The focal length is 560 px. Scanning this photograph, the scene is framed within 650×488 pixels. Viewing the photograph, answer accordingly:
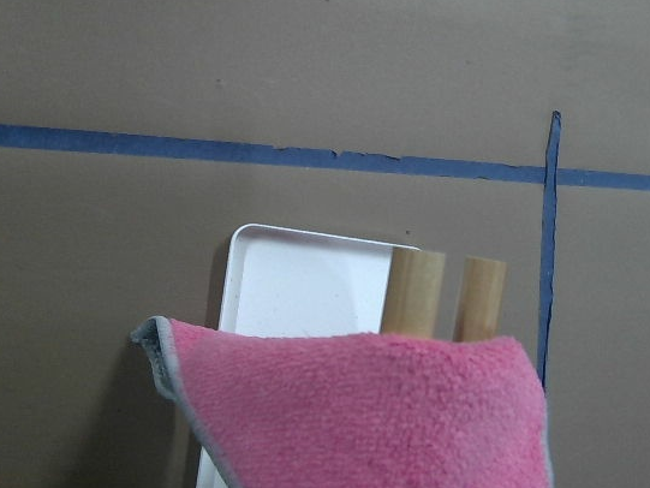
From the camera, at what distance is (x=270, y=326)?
0.284m

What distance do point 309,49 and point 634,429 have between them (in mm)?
312

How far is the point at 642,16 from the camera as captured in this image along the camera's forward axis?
0.349m

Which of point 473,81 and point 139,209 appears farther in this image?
point 473,81

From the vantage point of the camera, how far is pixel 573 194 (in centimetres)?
33.8

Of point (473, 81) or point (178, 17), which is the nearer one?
point (178, 17)

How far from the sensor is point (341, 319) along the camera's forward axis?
0.967 ft

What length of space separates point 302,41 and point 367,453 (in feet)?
0.695

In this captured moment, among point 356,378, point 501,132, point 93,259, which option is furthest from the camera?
point 501,132

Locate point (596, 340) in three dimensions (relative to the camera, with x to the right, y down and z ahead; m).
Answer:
(0.170, 0.060, 0.347)

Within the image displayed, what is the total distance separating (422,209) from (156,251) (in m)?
0.142

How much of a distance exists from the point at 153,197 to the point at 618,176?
278 mm

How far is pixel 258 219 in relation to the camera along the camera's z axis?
0.282 meters

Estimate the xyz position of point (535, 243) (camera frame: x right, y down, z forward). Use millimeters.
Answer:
(125, 0, 331)

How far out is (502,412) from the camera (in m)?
0.157

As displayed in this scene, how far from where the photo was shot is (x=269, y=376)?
0.536 feet

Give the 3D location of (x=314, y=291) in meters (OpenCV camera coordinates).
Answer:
(-0.006, 0.025, 0.290)

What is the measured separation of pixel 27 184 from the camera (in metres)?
0.251

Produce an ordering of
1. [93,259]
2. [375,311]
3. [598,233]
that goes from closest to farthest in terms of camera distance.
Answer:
[93,259] → [375,311] → [598,233]

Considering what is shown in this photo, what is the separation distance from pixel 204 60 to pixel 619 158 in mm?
256

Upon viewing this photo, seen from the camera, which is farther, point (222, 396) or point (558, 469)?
point (558, 469)

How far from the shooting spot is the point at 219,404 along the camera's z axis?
0.168m

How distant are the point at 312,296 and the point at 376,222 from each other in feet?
0.173
